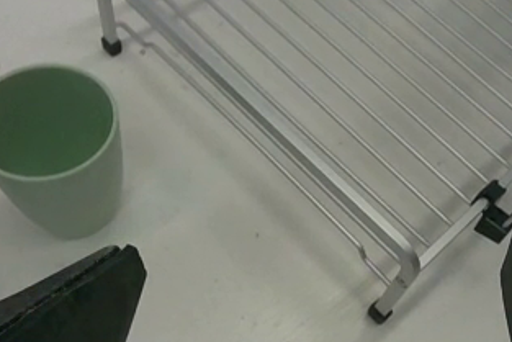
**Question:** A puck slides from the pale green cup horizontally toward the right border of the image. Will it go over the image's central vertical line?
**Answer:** yes

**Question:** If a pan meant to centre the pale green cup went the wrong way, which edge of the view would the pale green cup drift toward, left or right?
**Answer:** left

